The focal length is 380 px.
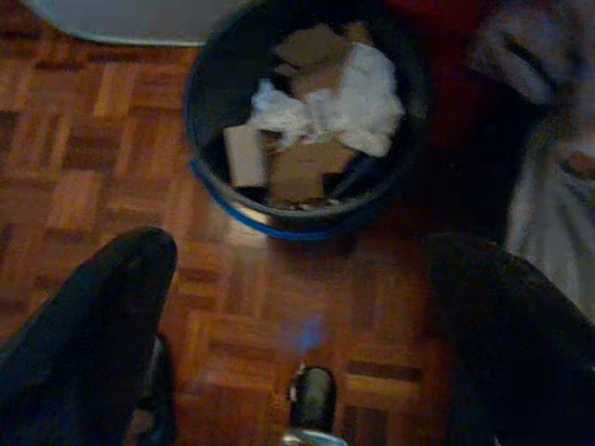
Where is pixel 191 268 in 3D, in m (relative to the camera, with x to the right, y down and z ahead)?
(-0.198, 0.088, 0.689)

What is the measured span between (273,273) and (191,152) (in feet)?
0.98

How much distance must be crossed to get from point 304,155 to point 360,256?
22.7 cm

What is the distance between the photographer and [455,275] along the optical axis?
86 millimetres

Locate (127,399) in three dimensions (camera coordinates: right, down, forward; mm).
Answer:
(-35, 36, 75)

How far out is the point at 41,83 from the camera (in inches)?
31.81

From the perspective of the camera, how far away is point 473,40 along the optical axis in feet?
1.46

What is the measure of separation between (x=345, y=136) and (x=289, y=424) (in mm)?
484

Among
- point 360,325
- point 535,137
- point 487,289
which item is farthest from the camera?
point 360,325

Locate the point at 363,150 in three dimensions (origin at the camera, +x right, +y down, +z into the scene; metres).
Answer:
(0.079, -0.085, 0.451)

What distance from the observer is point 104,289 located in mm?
67

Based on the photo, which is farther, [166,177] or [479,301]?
[166,177]

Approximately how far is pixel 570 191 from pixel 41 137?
921 millimetres

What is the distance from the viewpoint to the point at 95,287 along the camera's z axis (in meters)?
0.07

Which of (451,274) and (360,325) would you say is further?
(360,325)

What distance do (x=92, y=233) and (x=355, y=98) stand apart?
56.5 cm

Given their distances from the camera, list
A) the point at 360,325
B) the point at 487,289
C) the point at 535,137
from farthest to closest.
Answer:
the point at 360,325 > the point at 535,137 > the point at 487,289

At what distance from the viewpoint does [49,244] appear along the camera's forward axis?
2.398 feet

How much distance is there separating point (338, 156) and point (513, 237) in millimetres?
217

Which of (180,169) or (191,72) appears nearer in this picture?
(191,72)

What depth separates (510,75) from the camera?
41.1 cm

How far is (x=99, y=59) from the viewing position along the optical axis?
79.6cm

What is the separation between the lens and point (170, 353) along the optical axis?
66.4 centimetres
